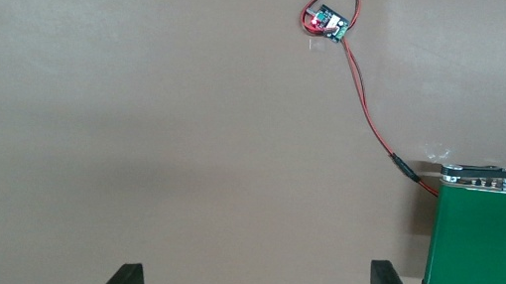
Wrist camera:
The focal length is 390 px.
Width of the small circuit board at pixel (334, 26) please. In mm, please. About 34 mm.
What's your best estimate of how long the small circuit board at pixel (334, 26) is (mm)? About 51 mm.
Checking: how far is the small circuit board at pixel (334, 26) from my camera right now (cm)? About 54.9 cm.
